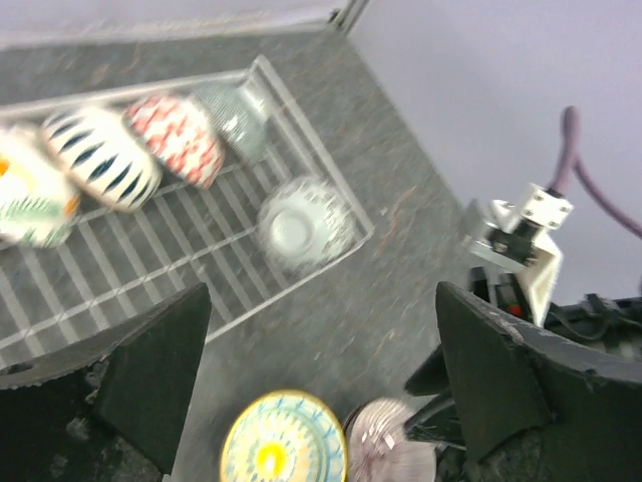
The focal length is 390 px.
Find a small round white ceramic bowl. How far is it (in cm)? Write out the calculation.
Location: (306, 230)
Opposite edges: (260, 246), (347, 202)
Span in the image = √((347 - 260)² + (246 - 202)²) = 97 px
Physical span ≈ 11.0 cm
Depth = focal length × physical span / span in the image = 390 × 11.0 / 97 = 44.2 cm
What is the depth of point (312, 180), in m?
0.443
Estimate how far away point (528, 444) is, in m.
0.081
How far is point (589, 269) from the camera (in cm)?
66.3
